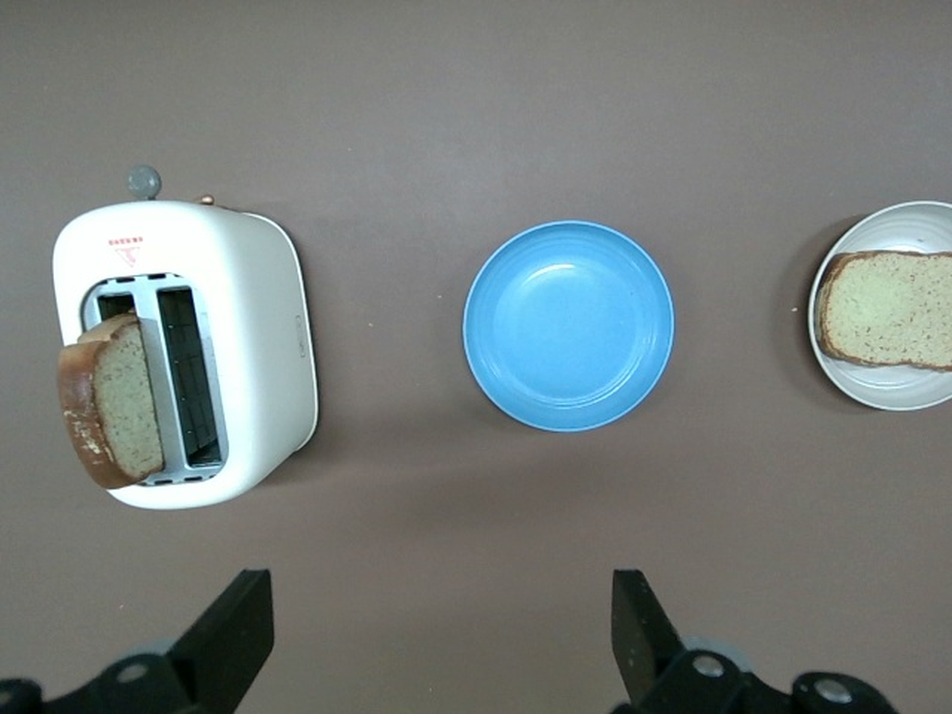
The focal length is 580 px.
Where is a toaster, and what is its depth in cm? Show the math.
Position in the image: (210, 278)
Endpoints: (165, 201), (211, 503)
Apparent size = √((211 − 165)² + (503 − 201)²) = 305 px
Physical size ≈ 21.5 cm
Depth = focal length × physical size / apparent size = 580 × 21.5 / 305 = 40.9 cm
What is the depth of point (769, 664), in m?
0.621
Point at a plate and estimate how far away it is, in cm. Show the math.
Position in the image: (570, 311)
Endpoints: (463, 325), (673, 325)
Apparent size = 673 − 463 = 210 px
Physical size ≈ 19.8 cm
Depth = focal length × physical size / apparent size = 580 × 19.8 / 210 = 54.7 cm
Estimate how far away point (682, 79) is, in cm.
53.0
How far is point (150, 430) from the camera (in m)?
0.400
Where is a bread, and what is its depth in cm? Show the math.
Position in the image: (107, 402)
Endpoints: (94, 328), (121, 485)
Apparent size = √((121 − 94)² + (485 − 328)²) = 159 px
Physical size ≈ 10.1 cm
Depth = focal length × physical size / apparent size = 580 × 10.1 / 159 = 36.8 cm
